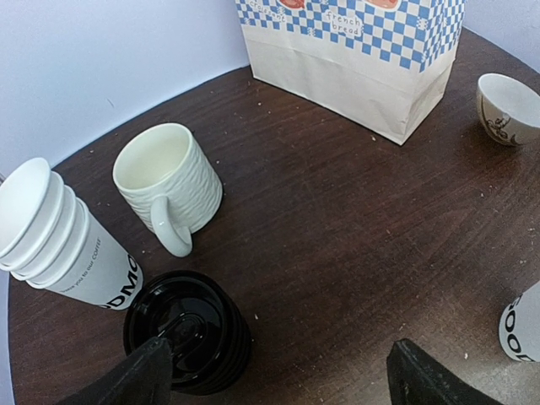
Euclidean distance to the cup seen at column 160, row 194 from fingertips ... 0.193 metres
